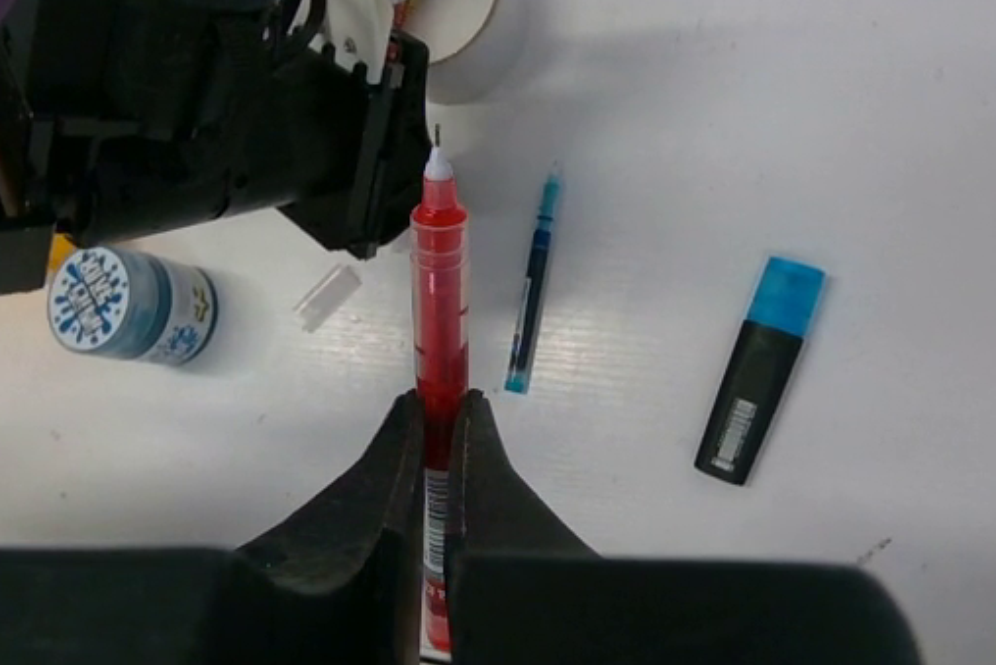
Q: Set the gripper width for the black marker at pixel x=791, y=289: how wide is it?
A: 2.6 centimeters
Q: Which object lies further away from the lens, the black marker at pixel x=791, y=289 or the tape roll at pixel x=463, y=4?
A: the tape roll
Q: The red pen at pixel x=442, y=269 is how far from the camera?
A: 12.6 centimeters
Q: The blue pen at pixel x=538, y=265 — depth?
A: 39.8 centimeters
